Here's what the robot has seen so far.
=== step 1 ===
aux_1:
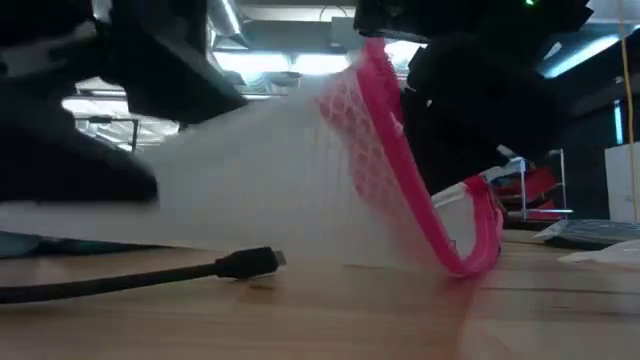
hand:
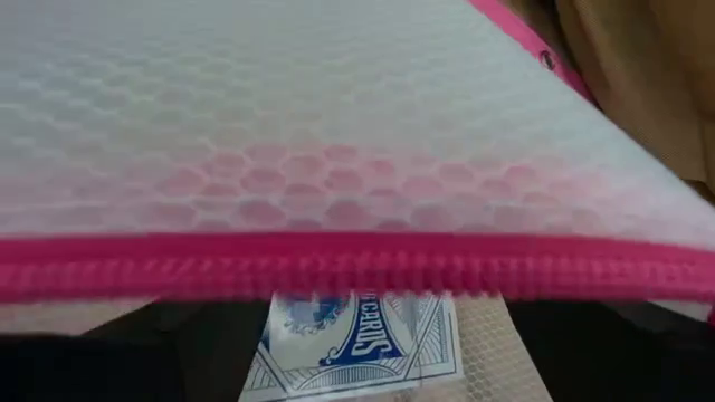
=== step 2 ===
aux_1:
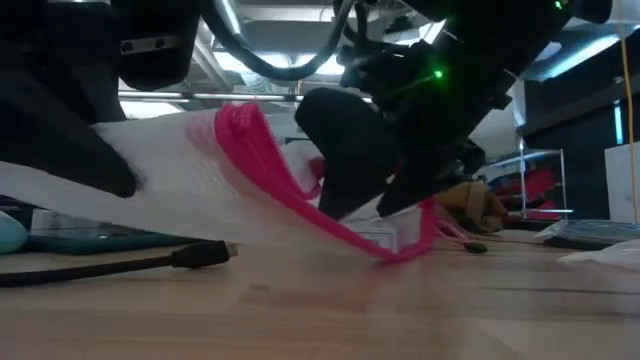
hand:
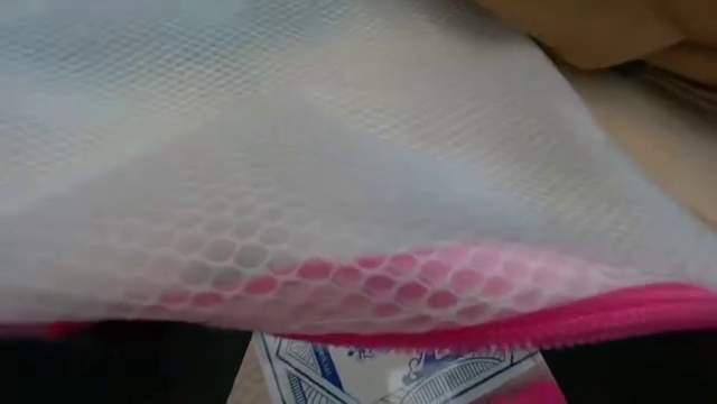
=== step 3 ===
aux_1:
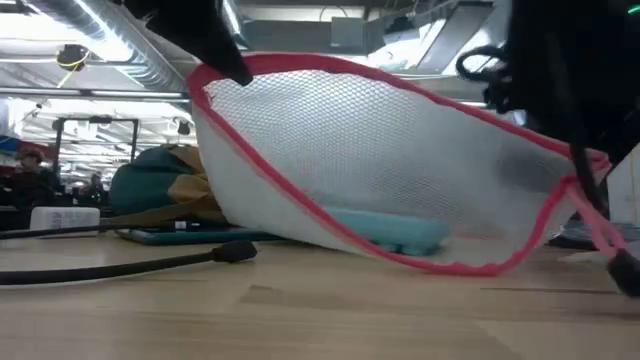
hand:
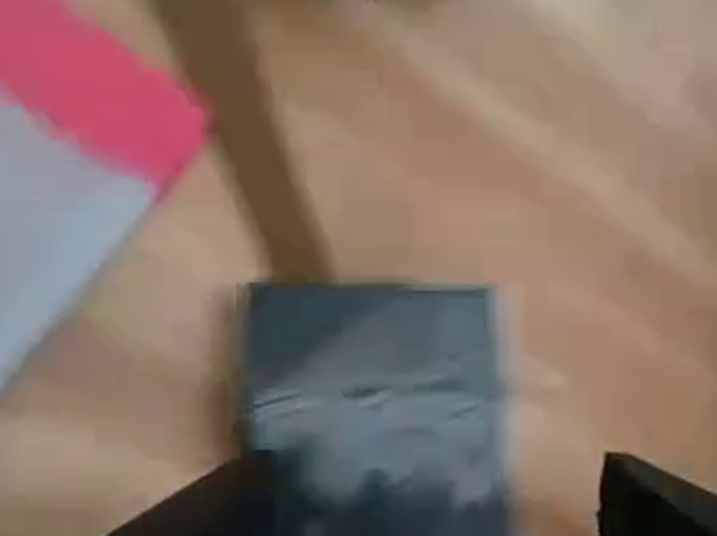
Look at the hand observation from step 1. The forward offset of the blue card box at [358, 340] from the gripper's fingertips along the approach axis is 2 centimeters.
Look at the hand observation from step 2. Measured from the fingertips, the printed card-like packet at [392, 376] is 4 centimeters away.
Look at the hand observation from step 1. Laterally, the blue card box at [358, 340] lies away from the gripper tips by 1 centimeter left.
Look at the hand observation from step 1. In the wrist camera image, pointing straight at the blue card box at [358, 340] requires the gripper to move down.
